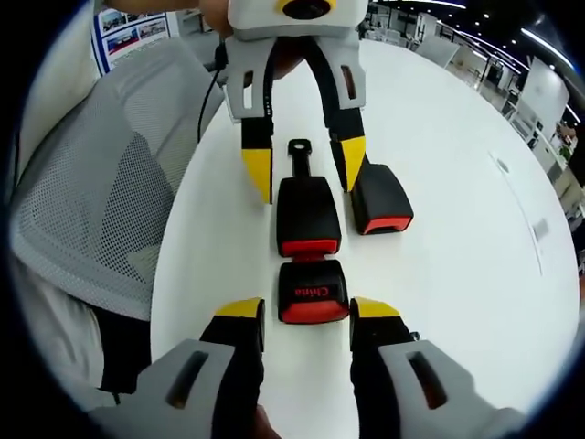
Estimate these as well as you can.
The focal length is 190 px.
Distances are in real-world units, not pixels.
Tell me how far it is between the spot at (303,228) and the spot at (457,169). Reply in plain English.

It comes to 0.293 meters.

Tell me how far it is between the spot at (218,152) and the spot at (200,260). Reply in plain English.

It comes to 0.155 meters.

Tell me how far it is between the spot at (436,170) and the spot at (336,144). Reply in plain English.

It comes to 0.201 meters.

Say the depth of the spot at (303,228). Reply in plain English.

The depth is 0.145 meters.

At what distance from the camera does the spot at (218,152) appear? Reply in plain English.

About 0.244 meters from the camera.

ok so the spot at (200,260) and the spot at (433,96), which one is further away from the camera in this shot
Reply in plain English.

The spot at (433,96).

